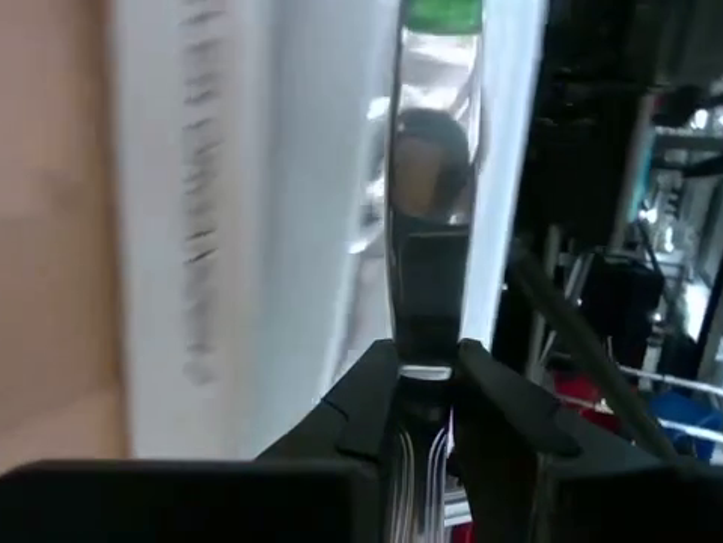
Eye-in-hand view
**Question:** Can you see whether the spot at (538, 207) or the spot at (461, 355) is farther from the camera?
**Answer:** spot at (538, 207)

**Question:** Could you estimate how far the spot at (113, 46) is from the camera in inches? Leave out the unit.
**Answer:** 4.0

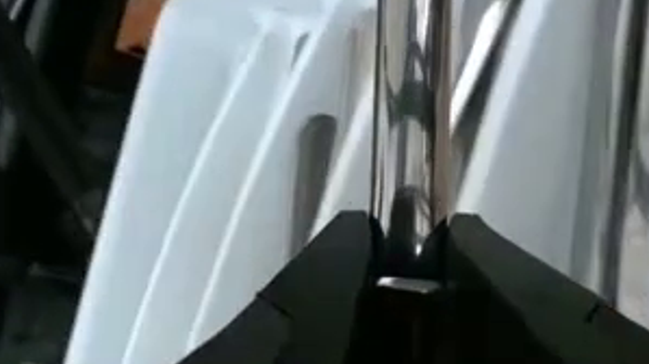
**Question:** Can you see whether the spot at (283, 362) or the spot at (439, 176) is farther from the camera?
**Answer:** spot at (439, 176)

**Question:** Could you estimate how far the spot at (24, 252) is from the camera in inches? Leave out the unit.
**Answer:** 27.4

